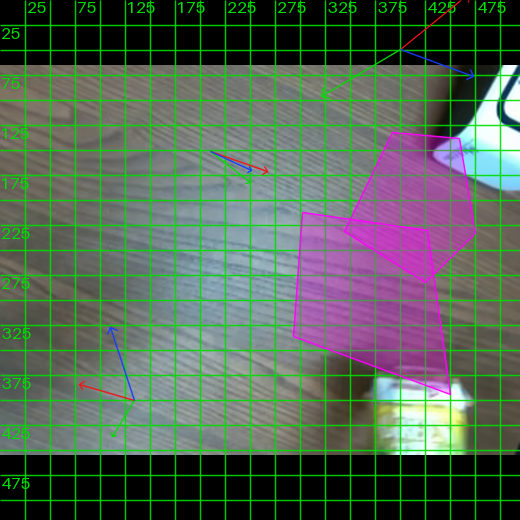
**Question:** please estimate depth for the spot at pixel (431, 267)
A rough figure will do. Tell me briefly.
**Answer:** Around 475 mm.

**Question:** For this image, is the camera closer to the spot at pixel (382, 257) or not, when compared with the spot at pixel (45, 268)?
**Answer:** No

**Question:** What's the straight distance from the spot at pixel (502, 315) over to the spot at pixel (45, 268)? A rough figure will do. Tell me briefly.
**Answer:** They're about 393 mm apart.

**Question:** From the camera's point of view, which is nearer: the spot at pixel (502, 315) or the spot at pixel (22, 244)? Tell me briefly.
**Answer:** Going with the spot at pixel (22, 244).

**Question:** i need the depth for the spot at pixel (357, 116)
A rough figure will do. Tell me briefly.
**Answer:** The camera is 457 mm from the spot at pixel (357, 116).

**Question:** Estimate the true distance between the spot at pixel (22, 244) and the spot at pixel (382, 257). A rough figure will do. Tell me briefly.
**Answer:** Close to 289 mm.

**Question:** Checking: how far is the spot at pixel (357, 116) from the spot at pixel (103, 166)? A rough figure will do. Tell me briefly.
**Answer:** It's about 212 mm.

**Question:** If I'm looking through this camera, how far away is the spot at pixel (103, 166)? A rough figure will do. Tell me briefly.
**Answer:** Close to 402 mm.

